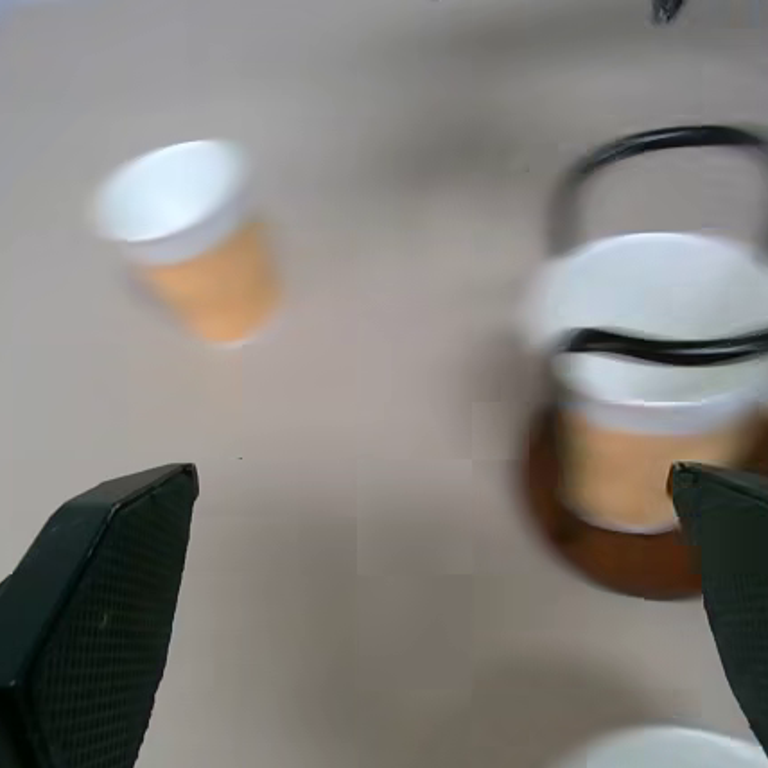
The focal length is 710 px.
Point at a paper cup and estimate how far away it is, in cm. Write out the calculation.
Position in the image: (183, 225)
Opposite edges: (161, 150), (209, 340)
Apparent size = sqrt((209 - 161)^2 + (340 - 150)^2) = 196 px
True size: about 9.8 cm
Distance = focal length * true size / apparent size = 710 * 9.8 / 196 = 35.5 cm
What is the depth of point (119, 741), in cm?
7.3
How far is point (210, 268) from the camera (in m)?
0.34
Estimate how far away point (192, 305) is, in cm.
36.1
